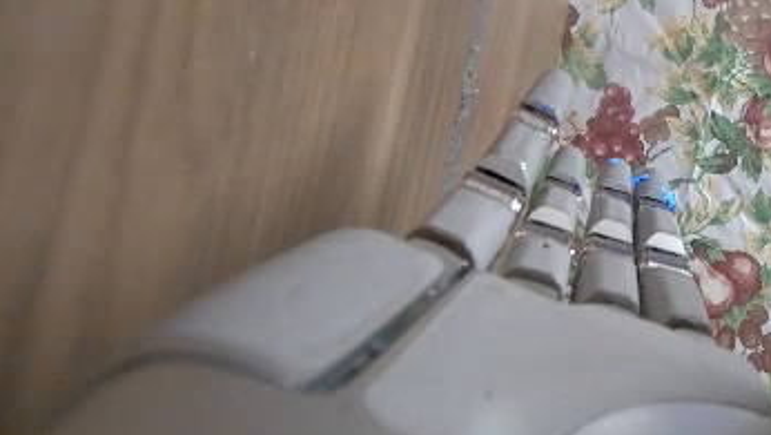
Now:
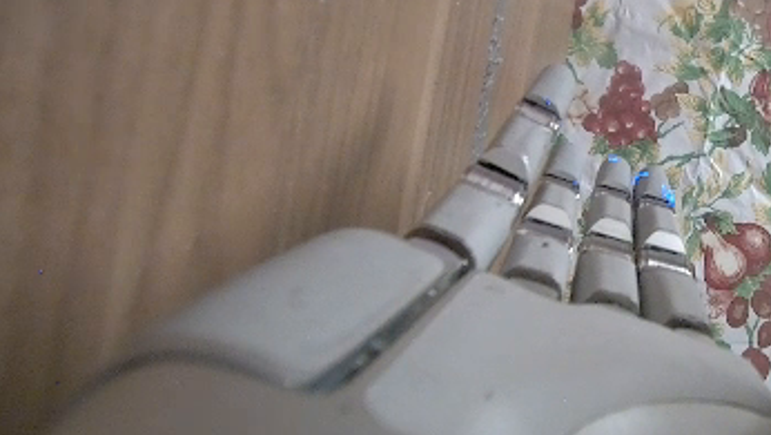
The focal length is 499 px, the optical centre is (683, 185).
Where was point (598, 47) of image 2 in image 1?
[587, 68]
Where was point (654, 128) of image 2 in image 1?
[642, 152]
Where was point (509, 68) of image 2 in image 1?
[488, 95]
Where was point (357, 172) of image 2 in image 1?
[299, 228]
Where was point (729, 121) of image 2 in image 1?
[720, 147]
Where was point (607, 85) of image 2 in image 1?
[595, 107]
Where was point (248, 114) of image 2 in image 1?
[152, 187]
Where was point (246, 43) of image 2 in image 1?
[149, 110]
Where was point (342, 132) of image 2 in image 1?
[279, 189]
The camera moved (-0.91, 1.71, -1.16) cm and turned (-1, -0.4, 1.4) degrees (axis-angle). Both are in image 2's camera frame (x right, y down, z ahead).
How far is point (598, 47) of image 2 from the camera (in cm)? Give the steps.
In image 1: (587, 68)
Lens distortion: small, but non-square pixels can throw off triangulation
Depth ≈ 56.1 cm
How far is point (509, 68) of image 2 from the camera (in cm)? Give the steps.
In image 1: (488, 95)
Lens distortion: small, but non-square pixels can throw off triangulation
Depth ≈ 33.7 cm
